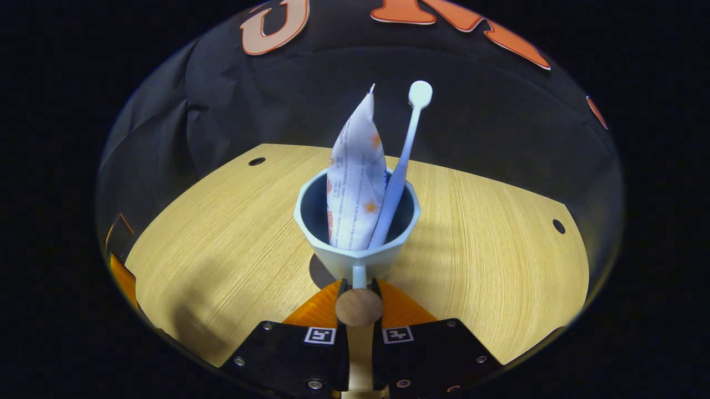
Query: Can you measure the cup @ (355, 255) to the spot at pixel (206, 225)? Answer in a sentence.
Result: The direct distance between the cup @ (355, 255) and the spot at pixel (206, 225) works out to 331 millimetres.
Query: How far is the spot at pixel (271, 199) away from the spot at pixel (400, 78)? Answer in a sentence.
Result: The Euclidean distance from the spot at pixel (271, 199) to the spot at pixel (400, 78) measures 362 millimetres.
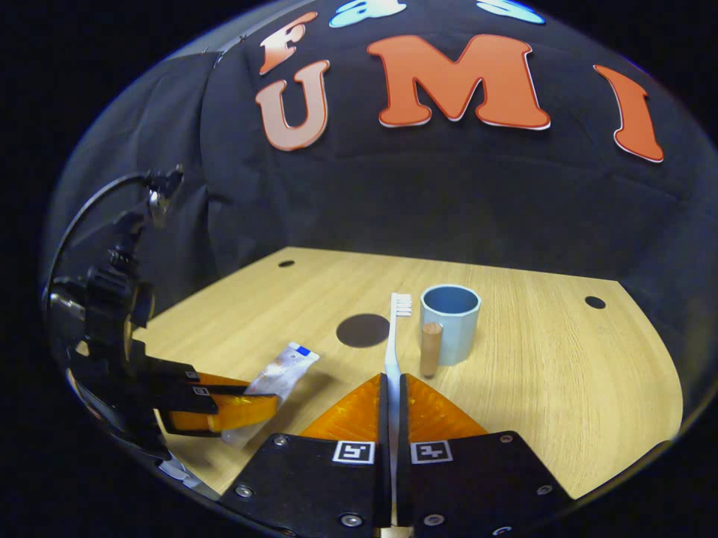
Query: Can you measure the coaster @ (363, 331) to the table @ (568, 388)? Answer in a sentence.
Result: The direct distance between the coaster @ (363, 331) and the table @ (568, 388) works out to 333 millimetres.
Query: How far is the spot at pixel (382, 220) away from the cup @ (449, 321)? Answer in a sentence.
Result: The Euclidean distance from the spot at pixel (382, 220) to the cup @ (449, 321) measures 457 millimetres.
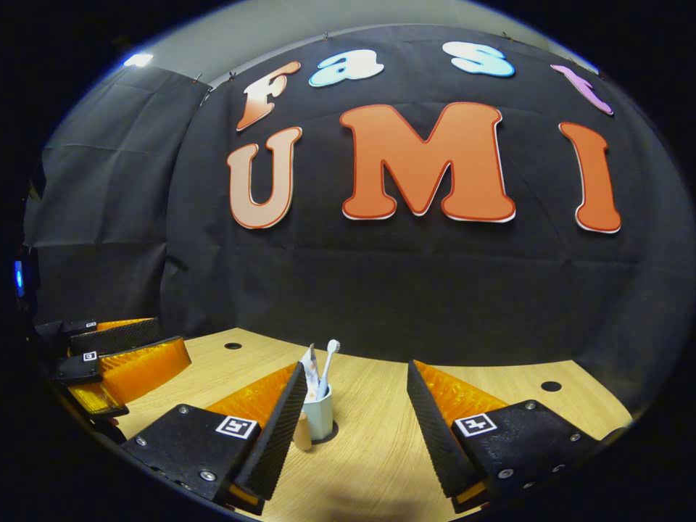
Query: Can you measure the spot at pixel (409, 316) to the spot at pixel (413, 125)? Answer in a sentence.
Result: The direct distance between the spot at pixel (409, 316) and the spot at pixel (413, 125) works out to 475 millimetres.
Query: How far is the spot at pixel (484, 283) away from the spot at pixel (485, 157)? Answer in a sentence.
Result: The Euclidean distance from the spot at pixel (484, 283) to the spot at pixel (485, 157) measures 289 millimetres.
